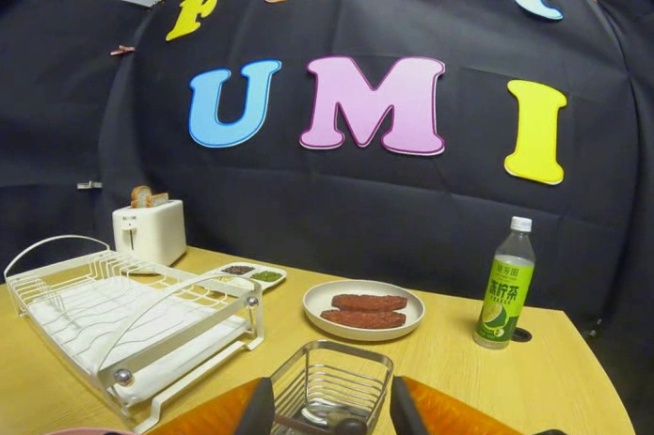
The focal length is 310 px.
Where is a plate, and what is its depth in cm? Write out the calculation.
Location: (316, 301)
Opposite edges: (305, 310), (423, 310)
Span in the image = 423 − 305 = 118 px
True span ≈ 18.7 cm
Depth = focal length × true span ÷ span in the image = 310 × 18.7 ÷ 118 = 49.1 cm
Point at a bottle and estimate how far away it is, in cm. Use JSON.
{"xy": [513, 263], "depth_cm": 35.3}
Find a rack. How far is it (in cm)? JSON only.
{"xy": [191, 327], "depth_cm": 27.6}
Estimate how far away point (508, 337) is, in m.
0.38
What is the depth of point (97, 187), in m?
0.86
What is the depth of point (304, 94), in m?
0.64
